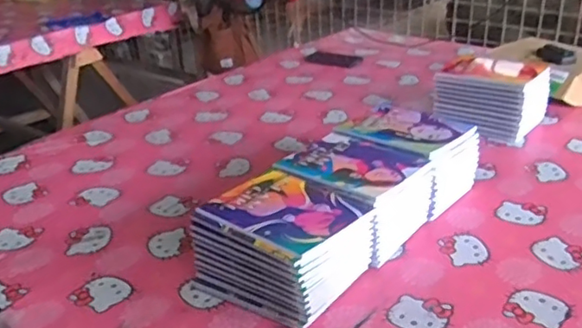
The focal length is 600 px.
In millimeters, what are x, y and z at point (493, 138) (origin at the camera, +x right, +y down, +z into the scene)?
(440, -53, 1275)

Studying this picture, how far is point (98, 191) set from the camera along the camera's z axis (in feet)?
3.849

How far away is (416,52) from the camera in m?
1.909

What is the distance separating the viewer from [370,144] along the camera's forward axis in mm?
983

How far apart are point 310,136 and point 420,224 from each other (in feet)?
1.572

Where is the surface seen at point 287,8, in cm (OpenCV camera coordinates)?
(-0.3, -61.6, 254.2)

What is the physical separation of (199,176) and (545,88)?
76.1cm

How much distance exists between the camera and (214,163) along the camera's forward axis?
4.197 ft

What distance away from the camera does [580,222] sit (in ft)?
3.052

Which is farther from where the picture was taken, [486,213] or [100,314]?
[486,213]

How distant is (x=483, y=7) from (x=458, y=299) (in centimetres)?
143.9

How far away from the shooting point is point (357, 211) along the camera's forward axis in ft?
2.611

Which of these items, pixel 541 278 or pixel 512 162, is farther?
pixel 512 162

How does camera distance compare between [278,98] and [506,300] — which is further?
[278,98]

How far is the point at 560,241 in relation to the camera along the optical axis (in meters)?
0.886

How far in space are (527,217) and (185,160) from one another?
700 millimetres

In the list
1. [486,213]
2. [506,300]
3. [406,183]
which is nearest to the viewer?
[506,300]

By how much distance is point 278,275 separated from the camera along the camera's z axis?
74.4cm

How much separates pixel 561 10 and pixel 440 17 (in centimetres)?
41.6

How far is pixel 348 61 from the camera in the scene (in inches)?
73.93

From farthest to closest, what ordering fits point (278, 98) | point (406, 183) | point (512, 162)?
point (278, 98), point (512, 162), point (406, 183)

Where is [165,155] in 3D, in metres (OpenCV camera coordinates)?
(-0.263, -0.012, 1.321)

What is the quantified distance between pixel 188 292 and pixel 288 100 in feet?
2.722
